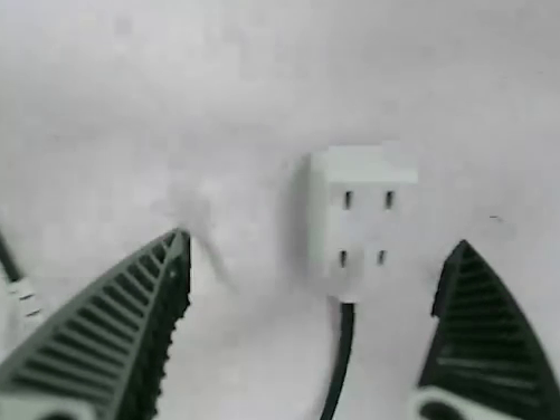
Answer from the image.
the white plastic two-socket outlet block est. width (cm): 3
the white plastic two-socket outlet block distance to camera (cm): 16
